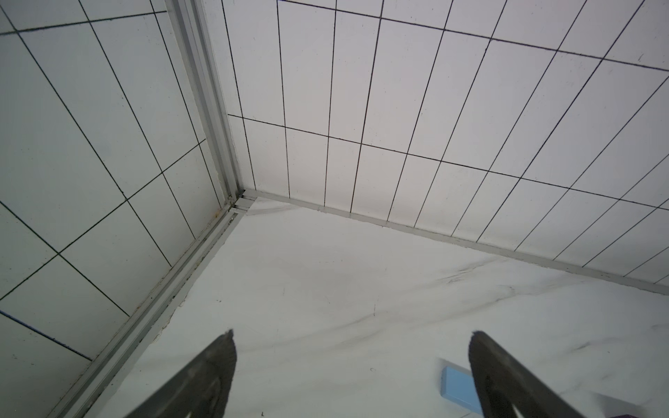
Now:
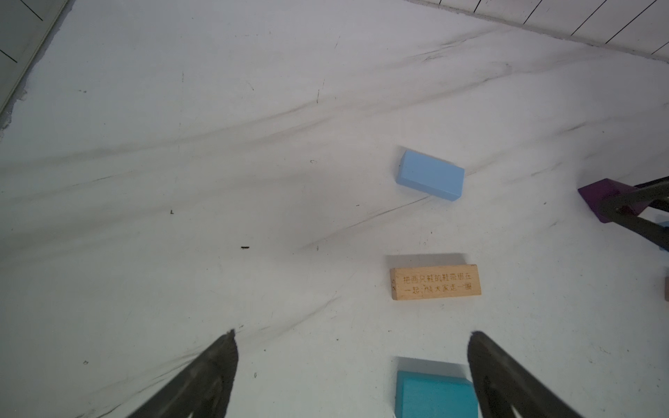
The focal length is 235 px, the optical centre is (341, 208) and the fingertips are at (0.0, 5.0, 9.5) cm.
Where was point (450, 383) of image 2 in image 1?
out of view
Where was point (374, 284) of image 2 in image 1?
out of view
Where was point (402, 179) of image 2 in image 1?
[447, 395]
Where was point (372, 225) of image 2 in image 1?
out of view
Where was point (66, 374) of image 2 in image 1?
out of view
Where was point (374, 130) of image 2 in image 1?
[417, 342]
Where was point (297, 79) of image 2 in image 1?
[359, 296]
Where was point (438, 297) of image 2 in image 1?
out of view
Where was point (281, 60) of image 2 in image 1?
[347, 281]
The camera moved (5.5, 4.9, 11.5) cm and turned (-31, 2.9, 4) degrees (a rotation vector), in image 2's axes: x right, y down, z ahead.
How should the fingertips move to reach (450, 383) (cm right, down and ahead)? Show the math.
In image 1: out of view, so can't triangulate
Depth ≈ 17.9 cm
Right of the camera ≈ 8.3 cm
Down from the camera ≈ 12.5 cm
Offset = (right, down, depth) − fingertips = (8.3, 12.5, 17.9) − (0.0, 5.0, 9.5) = (8.3, 7.5, 8.4) cm
Between the fingers? no
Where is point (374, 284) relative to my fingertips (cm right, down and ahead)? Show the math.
In image 1: out of view, so can't triangulate
Depth ≈ 20.2 cm
Right of the camera ≈ 2.8 cm
Down from the camera ≈ 6.1 cm
Offset = (right, down, depth) − fingertips = (2.8, 6.1, 20.2) − (0.0, 5.0, 9.5) = (2.8, 1.1, 10.7) cm
Between the fingers? no
